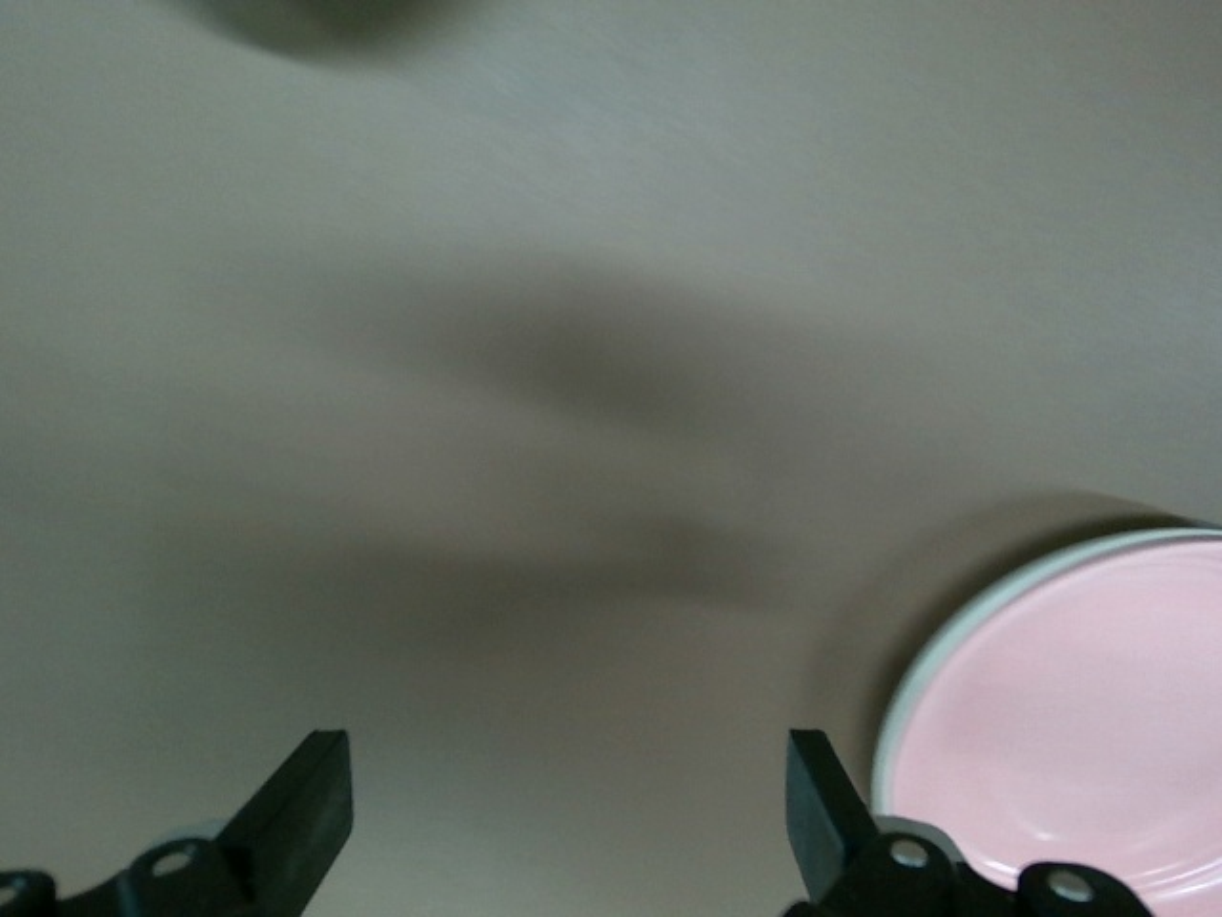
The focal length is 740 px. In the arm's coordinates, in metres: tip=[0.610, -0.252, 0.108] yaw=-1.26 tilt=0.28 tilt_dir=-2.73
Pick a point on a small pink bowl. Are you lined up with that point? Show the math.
Small pink bowl: pixel (1054, 725)
Going straight down, the gripper lands at: (578, 525)
Error right in the image ~ 0.189 m
Error up in the image ~ -0.090 m
Image right, in the arm's axes = (cos(yaw), sin(yaw)) = (cos(-1.26), sin(-1.26)) = (0.306, -0.952)
Image up, in the arm's axes = (-sin(yaw), cos(yaw)) = (0.952, 0.306)
Move = error right * image right + error up * image up = 0.189 * (0.306, -0.952) + (-0.090) * (0.952, 0.306) = (-0.028, -0.207) m
Target = tip + move = (0.610, -0.252) + (-0.028, -0.207) = (0.582, -0.459) m
Distance to move = sqrt((-0.028)**2 + (-0.207)**2) = 0.209 m
Lined up (within 0.02 m)? 0.209 >= 0.02, so no
